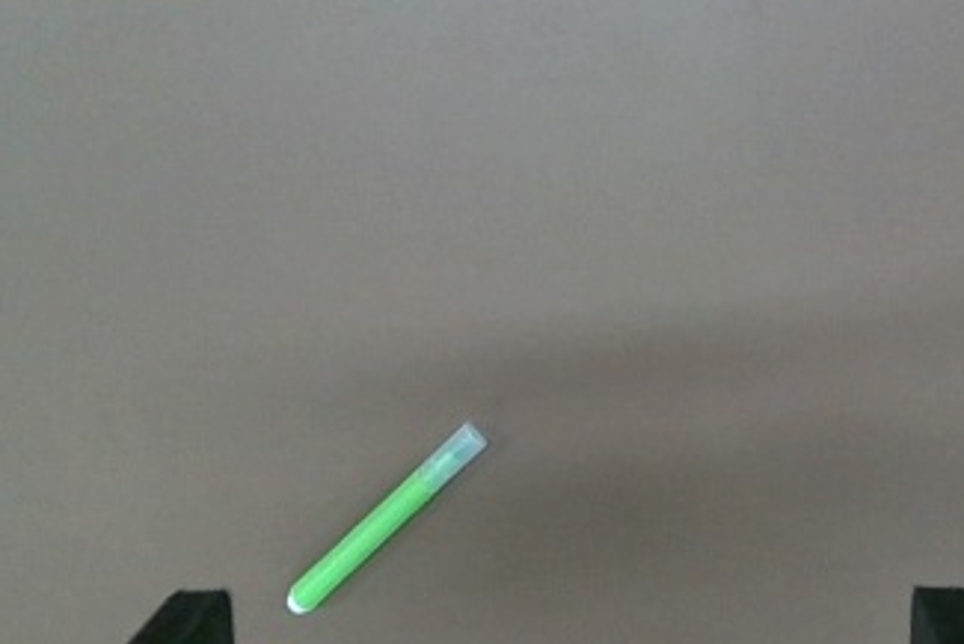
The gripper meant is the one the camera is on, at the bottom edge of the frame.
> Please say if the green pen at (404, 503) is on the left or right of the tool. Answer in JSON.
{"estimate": "left"}
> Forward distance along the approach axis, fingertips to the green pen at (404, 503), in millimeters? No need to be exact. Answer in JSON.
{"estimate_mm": 411}
